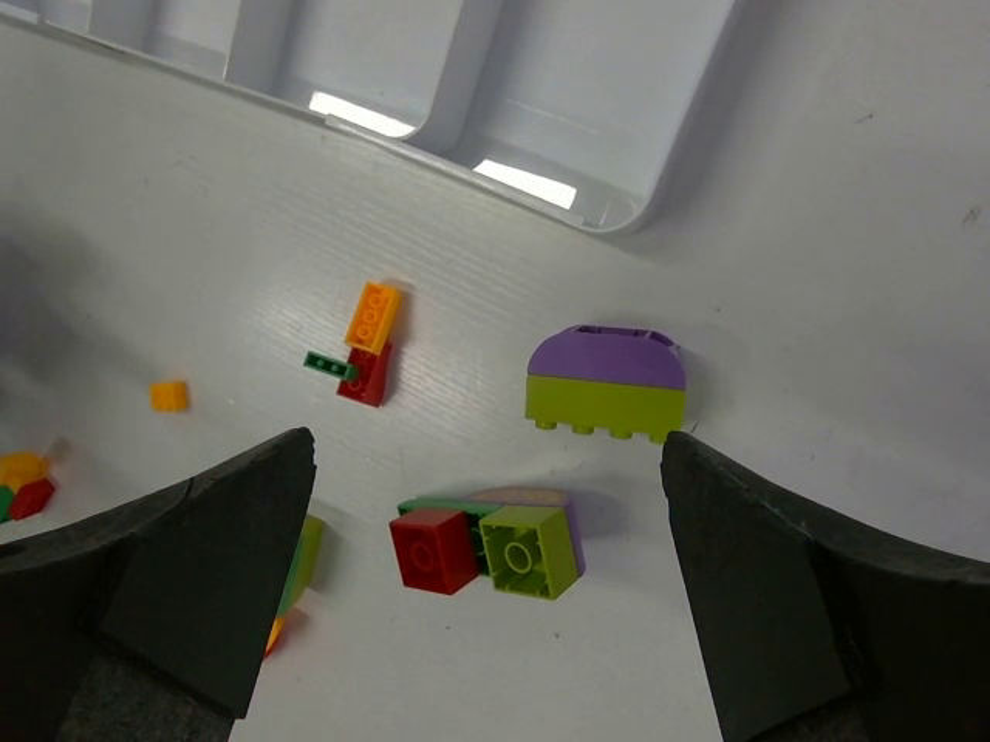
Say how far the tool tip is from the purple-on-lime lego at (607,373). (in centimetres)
about 10.5 centimetres

